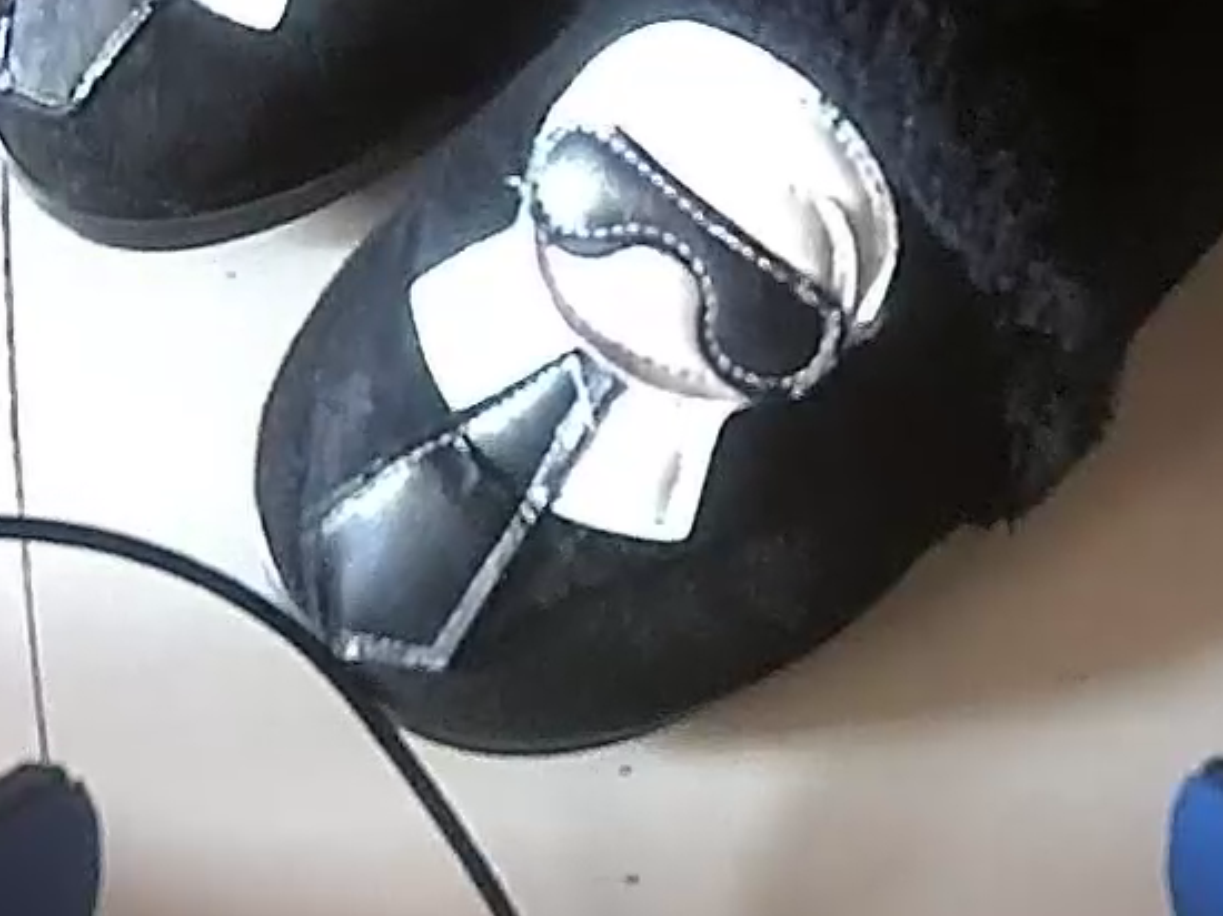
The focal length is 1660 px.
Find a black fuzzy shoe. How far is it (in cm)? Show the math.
Pixel: (792, 272)
Endpoints: (578, 12), (1104, 422)
Size in pixels = sqrt((1104 - 578)^2 + (422 - 12)^2) = 667 px
Real size ≈ 10.2 cm
Depth = focal length * real size / size in pixels = 1660 * 10.2 / 667 = 25.4 cm
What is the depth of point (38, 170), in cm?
29.4
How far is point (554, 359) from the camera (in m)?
0.248
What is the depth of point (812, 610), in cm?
26.5
